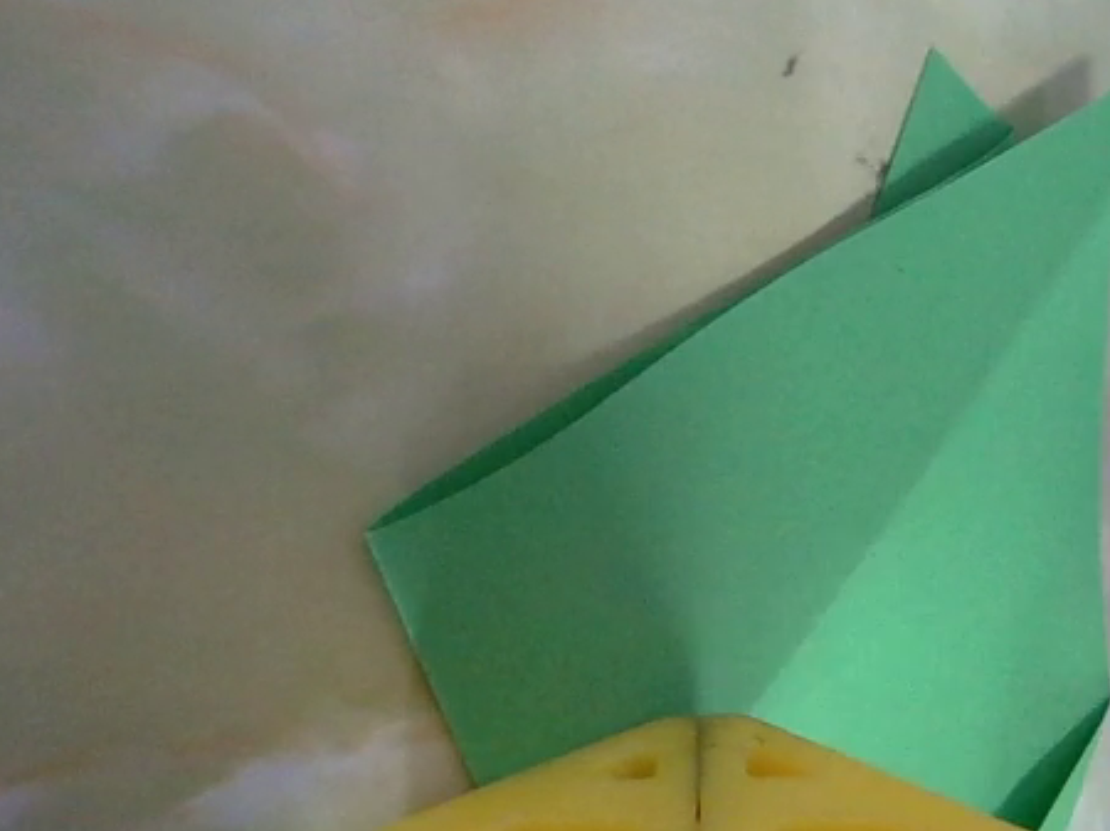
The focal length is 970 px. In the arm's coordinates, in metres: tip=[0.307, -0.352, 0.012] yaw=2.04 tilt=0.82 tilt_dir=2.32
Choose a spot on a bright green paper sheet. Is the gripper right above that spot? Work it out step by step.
Bright green paper sheet: at (812, 519)
Going straight down, the gripper lands at: (699, 704)
Error right in the picture ≈ 0.013 m
Error up in the picture ≈ 0.017 m
Picture right, in the arm's axes = (cos(yaw), sin(yaw)) = (cos(2.04), sin(2.04)) = (-0.452, 0.892)
Picture up, in the arm's axes = (-sin(yaw), cos(yaw)) = (-0.892, -0.452)
Move = error right × picture right + error up × picture up = 0.013 × (-0.452, 0.892) + 0.017 × (-0.892, -0.452) = (-0.021, 0.004) m
Target = tip + move = (0.307, -0.352) + (-0.021, 0.004) = (0.286, -0.348) m
Length of the move = √((-0.021)² + 0.004²) = 0.021 m
Lined up (within 0.02 m)? 0.021 ≥ 0.02, so no
